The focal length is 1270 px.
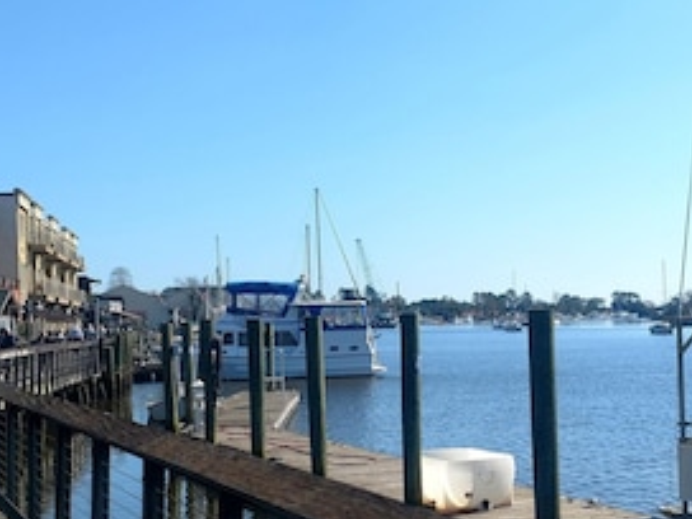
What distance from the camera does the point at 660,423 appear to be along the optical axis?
40298mm

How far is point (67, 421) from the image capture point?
6.38 metres

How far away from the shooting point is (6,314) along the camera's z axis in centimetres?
6604

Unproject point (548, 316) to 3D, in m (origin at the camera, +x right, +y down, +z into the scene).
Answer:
(2.18, 0.63, 13.69)

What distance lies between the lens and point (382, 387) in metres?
71.4

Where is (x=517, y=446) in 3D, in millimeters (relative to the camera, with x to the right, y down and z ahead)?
(4677, 5111, 34333)

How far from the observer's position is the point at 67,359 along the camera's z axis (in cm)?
4421

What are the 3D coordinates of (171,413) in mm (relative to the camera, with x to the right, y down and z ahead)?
(-4560, 4035, 32839)

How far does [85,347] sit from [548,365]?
37377 mm

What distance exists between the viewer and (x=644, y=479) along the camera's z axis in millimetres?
25611

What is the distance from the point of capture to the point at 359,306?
77.2 meters

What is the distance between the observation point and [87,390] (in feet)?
158

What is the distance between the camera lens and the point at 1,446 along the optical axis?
11353 millimetres
